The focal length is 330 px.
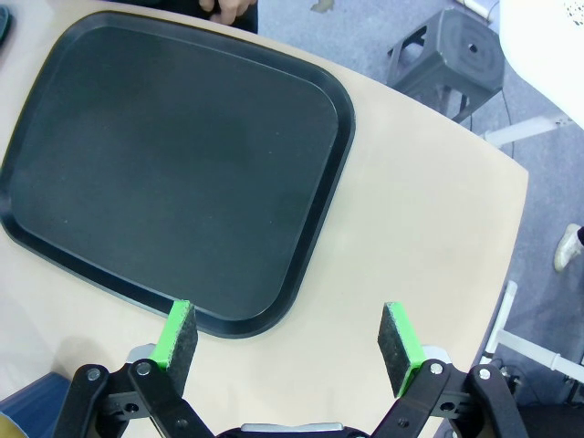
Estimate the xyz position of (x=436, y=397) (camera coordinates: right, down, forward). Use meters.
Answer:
(0.045, 0.054, 0.087)

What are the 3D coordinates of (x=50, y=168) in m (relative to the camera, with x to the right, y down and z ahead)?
(-0.253, -0.060, 0.276)

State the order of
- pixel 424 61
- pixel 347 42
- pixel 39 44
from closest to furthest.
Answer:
pixel 39 44 → pixel 424 61 → pixel 347 42

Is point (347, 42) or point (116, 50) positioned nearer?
point (116, 50)

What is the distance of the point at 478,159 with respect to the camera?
0.337m

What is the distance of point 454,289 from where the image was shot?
0.334m

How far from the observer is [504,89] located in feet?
4.274

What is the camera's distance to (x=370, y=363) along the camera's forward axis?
32.3cm

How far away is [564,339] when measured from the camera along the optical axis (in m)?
1.392

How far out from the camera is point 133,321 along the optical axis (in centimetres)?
29.4

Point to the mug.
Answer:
(27, 401)

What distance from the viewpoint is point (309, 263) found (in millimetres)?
314

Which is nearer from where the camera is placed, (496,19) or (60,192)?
(60,192)

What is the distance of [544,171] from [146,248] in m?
1.797

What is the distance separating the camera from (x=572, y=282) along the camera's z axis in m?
1.385

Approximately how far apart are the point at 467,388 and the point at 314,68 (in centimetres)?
29.6

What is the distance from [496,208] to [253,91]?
11.96 inches

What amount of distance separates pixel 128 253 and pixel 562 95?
624mm
